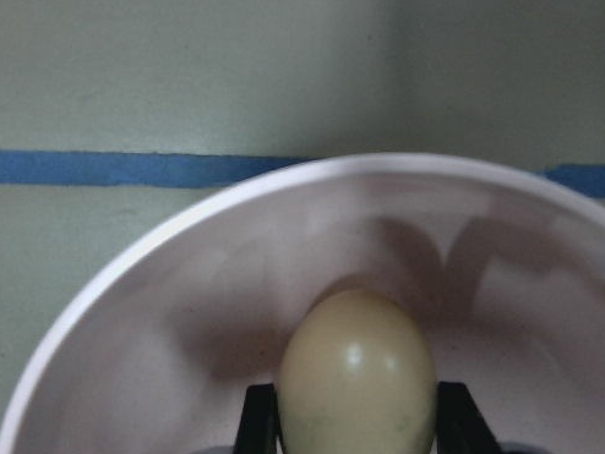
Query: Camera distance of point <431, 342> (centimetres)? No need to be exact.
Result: approx. 17 centimetres
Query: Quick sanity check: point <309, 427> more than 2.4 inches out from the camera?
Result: yep
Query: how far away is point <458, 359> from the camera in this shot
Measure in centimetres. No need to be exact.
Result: approx. 16 centimetres
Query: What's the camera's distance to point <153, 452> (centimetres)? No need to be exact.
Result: approx. 15 centimetres
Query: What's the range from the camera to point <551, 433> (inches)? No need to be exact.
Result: approx. 6 inches
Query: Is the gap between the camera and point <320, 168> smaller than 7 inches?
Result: yep
